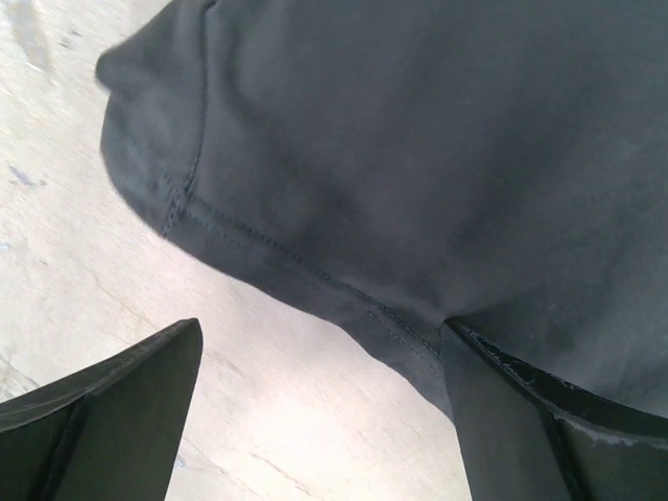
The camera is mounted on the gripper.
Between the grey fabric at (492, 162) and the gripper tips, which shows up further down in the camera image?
The gripper tips.

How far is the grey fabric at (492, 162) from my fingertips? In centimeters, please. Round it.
About 7cm.

